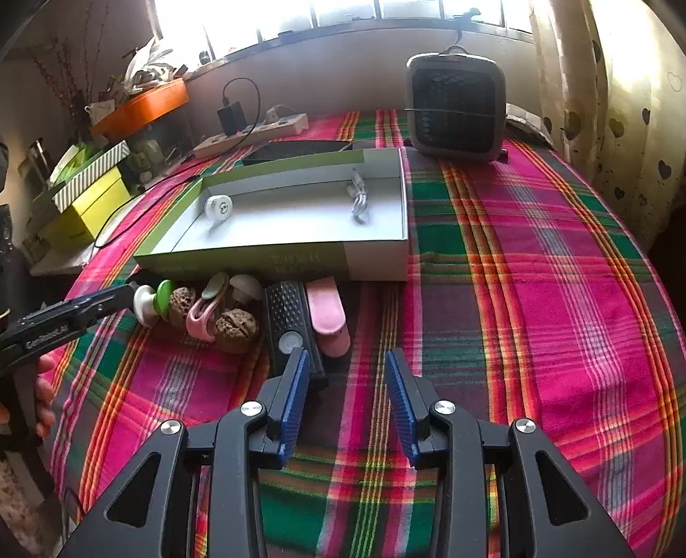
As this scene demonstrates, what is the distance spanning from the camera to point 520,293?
0.518 ft

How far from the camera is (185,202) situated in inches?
10.85

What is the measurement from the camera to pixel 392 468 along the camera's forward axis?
106mm

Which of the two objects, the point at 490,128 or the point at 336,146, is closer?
the point at 490,128

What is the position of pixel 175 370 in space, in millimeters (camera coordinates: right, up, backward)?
(-119, -64, -160)

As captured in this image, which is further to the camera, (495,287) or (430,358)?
(495,287)

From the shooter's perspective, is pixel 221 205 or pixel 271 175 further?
pixel 271 175

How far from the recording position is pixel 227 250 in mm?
180

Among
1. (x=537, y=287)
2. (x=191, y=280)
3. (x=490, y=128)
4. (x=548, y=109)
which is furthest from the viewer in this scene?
(x=548, y=109)

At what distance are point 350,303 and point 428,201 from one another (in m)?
0.132

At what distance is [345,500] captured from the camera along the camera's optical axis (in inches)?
3.84

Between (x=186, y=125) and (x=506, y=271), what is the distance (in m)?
0.791

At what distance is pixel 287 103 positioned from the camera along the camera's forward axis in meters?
0.552

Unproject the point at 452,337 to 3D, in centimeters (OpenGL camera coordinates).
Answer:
(6.4, -3.4, -14.9)

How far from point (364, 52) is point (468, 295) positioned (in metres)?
0.574

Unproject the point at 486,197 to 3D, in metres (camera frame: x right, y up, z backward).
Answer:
(0.140, 0.081, -0.237)

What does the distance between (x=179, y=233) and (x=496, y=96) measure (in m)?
0.381

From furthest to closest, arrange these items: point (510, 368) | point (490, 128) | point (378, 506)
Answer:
point (490, 128)
point (510, 368)
point (378, 506)

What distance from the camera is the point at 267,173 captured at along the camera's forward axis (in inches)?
11.42

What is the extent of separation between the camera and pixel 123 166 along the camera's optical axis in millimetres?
499

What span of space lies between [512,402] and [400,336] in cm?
7.6

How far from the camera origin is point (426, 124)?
0.275m

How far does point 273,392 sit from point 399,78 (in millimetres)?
630
